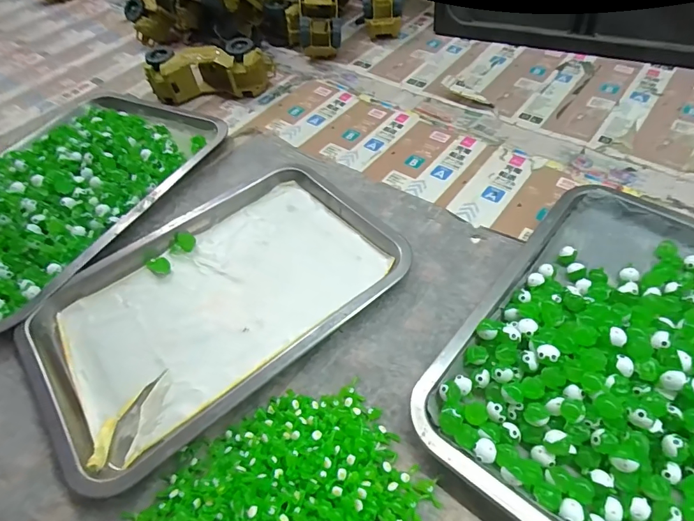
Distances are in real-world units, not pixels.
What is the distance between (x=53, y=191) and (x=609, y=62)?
2.355ft

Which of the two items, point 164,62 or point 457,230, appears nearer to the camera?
point 457,230

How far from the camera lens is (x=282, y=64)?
67.3cm

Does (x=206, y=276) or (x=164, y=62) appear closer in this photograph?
(x=206, y=276)

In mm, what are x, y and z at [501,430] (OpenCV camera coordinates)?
(105, 115, 291)

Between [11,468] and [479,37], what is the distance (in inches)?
29.32

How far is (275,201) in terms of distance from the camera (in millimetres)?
475

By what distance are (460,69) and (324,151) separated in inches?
9.75

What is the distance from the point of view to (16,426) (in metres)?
0.343

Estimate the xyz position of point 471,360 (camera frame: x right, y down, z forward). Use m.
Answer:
(0.094, 0.075, 0.323)

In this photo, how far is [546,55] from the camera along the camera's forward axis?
2.000 feet

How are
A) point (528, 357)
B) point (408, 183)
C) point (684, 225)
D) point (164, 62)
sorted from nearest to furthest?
point (528, 357)
point (684, 225)
point (408, 183)
point (164, 62)

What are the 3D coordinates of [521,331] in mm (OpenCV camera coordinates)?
(133, 54, 325)

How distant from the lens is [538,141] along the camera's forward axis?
497mm

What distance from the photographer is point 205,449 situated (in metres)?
0.318

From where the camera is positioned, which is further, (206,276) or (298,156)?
(298,156)

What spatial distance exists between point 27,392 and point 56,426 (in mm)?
52

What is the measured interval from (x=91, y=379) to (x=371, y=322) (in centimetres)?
23.5

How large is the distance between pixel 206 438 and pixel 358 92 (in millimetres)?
474

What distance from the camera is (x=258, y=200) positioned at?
18.69 inches

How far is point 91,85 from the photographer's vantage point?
68.8 cm

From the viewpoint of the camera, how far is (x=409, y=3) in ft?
2.518

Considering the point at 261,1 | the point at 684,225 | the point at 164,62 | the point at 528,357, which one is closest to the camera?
the point at 528,357
